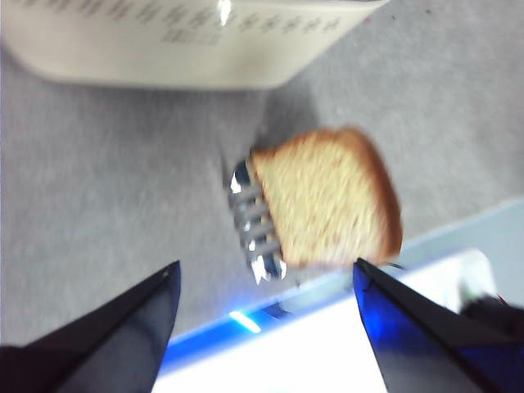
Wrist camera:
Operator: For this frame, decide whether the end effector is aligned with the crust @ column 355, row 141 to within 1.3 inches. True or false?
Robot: False
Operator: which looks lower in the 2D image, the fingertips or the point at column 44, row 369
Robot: The point at column 44, row 369
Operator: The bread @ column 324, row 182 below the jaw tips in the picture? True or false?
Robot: False
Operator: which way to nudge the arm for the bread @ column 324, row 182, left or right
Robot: Right
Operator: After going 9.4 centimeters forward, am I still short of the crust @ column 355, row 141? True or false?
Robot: True
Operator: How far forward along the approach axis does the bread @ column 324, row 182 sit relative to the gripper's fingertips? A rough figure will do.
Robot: About 0.15 meters
